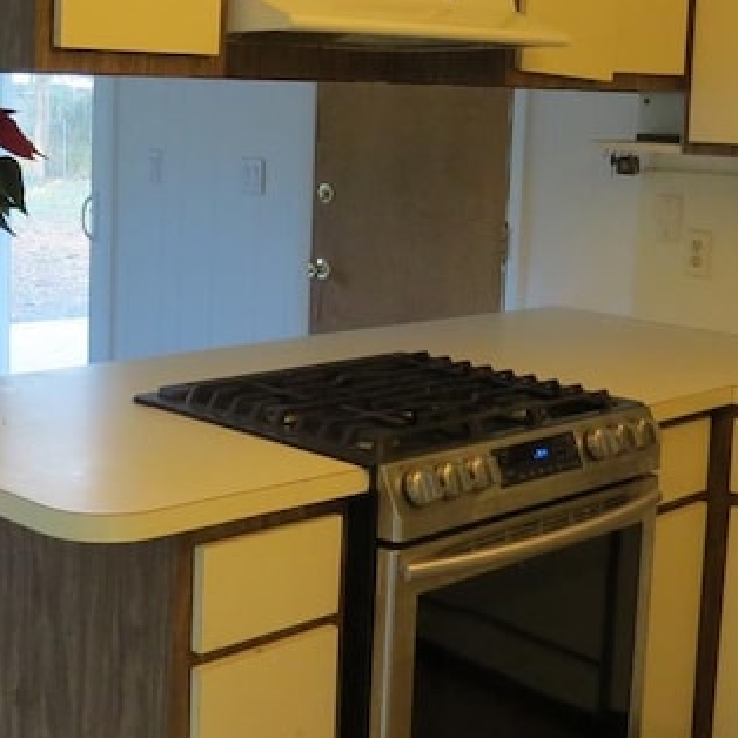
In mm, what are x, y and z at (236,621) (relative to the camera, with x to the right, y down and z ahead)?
(-185, 348, 1972)

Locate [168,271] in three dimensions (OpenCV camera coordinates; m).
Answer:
(-0.71, -0.34, 4.91)

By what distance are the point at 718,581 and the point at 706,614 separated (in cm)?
8

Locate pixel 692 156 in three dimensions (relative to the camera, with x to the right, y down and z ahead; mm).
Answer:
(772, -511, 3410)

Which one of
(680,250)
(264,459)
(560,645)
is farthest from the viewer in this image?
(680,250)

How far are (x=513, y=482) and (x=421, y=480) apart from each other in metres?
0.22

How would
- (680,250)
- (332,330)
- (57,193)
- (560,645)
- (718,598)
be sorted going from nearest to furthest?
(560,645)
(718,598)
(680,250)
(332,330)
(57,193)

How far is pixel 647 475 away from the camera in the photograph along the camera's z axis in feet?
8.49

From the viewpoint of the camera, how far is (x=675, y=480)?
9.21 ft

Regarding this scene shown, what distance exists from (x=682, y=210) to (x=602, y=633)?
1270 mm

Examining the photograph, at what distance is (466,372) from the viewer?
2729mm

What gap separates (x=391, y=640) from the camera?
212 cm

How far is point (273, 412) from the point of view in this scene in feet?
7.47

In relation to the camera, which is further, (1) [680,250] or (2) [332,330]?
(2) [332,330]

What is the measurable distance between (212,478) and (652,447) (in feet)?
3.09

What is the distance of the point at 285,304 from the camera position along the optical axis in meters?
4.43

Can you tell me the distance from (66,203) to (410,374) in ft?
11.3

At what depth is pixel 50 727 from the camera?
217cm

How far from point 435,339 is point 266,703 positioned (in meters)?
1.31

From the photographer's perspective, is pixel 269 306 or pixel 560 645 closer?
pixel 560 645

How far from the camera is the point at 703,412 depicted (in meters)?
2.83

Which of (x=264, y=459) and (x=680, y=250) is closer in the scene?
(x=264, y=459)

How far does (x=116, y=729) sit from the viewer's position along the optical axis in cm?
204
